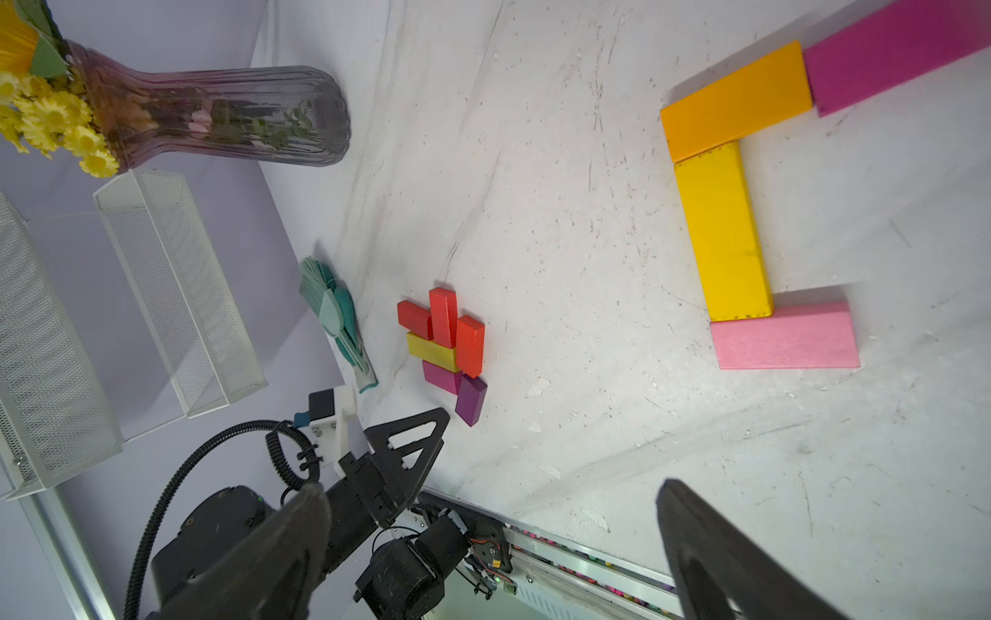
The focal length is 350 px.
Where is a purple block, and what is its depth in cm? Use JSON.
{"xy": [473, 386], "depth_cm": 38.9}
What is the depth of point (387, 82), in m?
0.36
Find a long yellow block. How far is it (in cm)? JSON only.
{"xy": [425, 350], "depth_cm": 43.4}
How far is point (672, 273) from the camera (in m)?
0.23
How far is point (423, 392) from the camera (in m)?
0.50
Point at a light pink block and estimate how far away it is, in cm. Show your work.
Pixel: (803, 337)
Endpoints: (781, 308), (787, 368)
Apparent size = sqrt((787 - 781)^2 + (368 - 308)^2) = 60 px
Physical size: about 3.1 cm
Distance from the camera = focal length * physical size / apparent size = 350 * 3.1 / 60 = 18.1 cm
